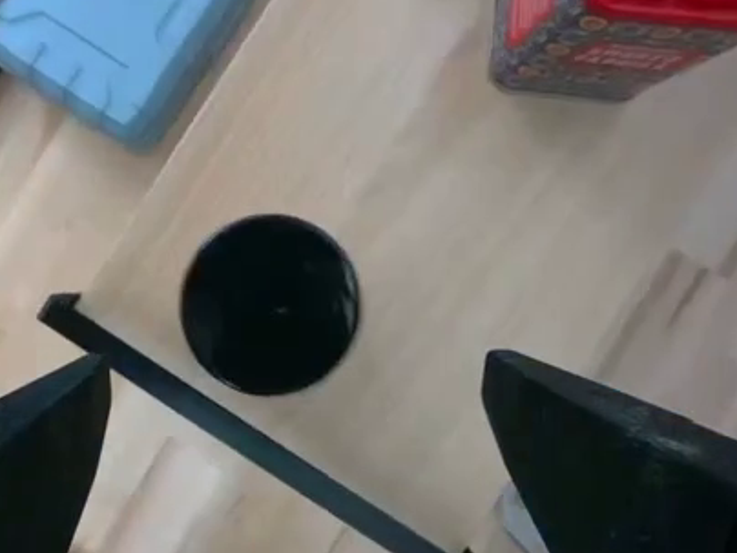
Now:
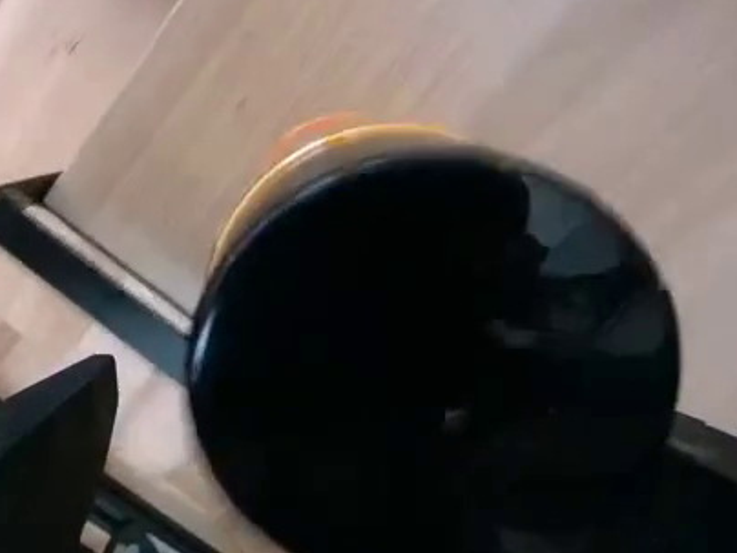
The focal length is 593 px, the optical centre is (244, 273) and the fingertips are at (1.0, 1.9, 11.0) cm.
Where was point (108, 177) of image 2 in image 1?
[116, 290]
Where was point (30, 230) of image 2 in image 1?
[73, 323]
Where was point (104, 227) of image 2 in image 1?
[113, 322]
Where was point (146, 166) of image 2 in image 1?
[141, 281]
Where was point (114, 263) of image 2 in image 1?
[123, 343]
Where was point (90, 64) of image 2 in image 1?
[83, 236]
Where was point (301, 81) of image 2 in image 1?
[240, 209]
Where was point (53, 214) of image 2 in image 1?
[83, 313]
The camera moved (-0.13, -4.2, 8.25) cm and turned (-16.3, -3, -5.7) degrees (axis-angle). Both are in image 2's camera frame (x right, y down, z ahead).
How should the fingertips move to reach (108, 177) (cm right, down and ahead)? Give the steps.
Same point in image 1: (116, 290)
Lens distortion: small
With the camera's turn undone = (116, 290) rotated by (16.3, 3, 5.7) degrees = (152, 107)
Disparity in y = 107 - 177 = -70 px
Pixels from centre = 107 - 273 = -166 px
Depth = (focal length * move down - pixels from centre * move ahead) / disparity = (593 * (-4.2) - (-166) * 8.25) / (-70) = (-2490.6 - (-1369.5)) / (-70) = -1121.1 / (-70) = 16.0 cm
Right of the camera = (x - centre x) * depth / focal length = (108 - 244) * 16.0 / 593 = -3.7 cm
Down from the camera = (y - centre y) * depth / focal length = (177 - 273) * 16.0 / 593 = -2.6 cm
Offset = (right, down, depth) - fingertips = (-3.7, -2.6, 16.0) - (1.0, 1.9, 11.0) = (-4.7, -4.5, 5.0) cm
Between the fingers? no
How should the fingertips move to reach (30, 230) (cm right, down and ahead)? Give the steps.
Same point in image 1: (73, 323)
Lens distortion: small
With the camera's turn undone = (73, 323) rotated by (16.3, 3, 5.7) degrees = (108, 137)
Disparity in y = 137 - 230 = -93 px
Pixels from centre = 137 - 273 = -136 px
Depth = (focal length * move down - pixels from centre * move ahead) / disparity = (593 * (-4.2) - (-136) * 8.25) / (-93) = (-2490.6 - (-1122)) / (-93) = -1368.6 / (-93) = 14.7 cm
Right of the camera = (x - centre x) * depth / focal length = (30 - 244) * 14.7 / 593 = -5.3 cm
Down from the camera = (y - centre y) * depth / focal length = (230 - 273) * 14.7 / 593 = -1.1 cm
Offset = (right, down, depth) - fingertips = (-5.3, -1.1, 14.7) - (1.0, 1.9, 11.0) = (-6.3, -3.0, 3.7) cm
Between the fingers? no
